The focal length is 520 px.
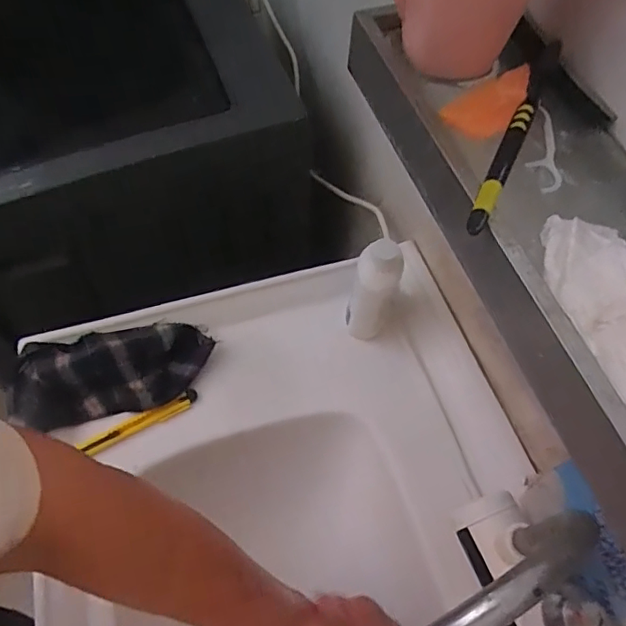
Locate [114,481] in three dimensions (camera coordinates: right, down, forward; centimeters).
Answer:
(-11.5, 9.7, 30.3)

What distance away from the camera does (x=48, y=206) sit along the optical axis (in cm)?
61.4

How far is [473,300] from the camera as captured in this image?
57.2 centimetres

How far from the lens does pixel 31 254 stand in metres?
0.64

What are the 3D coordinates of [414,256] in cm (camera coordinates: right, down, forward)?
(12.8, -7.1, 65.9)

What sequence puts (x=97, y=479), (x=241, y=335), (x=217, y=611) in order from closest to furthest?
(x=97, y=479), (x=217, y=611), (x=241, y=335)

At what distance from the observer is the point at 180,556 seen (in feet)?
1.03

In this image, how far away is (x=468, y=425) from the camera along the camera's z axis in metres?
0.60

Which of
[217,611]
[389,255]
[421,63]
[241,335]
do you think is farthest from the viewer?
[241,335]

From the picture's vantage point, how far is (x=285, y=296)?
2.079ft

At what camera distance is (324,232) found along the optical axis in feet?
3.22

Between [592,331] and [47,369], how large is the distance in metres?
0.50

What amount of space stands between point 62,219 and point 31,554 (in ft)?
1.49

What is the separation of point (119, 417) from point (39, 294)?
23.7cm

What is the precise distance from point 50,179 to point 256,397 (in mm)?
340

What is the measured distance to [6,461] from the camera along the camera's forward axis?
9.94 inches

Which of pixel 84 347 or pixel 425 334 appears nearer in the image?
pixel 84 347

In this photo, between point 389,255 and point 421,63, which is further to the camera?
point 389,255

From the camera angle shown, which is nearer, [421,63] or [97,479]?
[97,479]

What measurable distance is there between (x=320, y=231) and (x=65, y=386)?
568mm

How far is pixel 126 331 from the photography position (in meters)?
0.59

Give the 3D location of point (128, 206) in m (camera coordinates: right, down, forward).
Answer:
(-0.234, -0.135, 0.662)

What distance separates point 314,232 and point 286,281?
1.193 ft
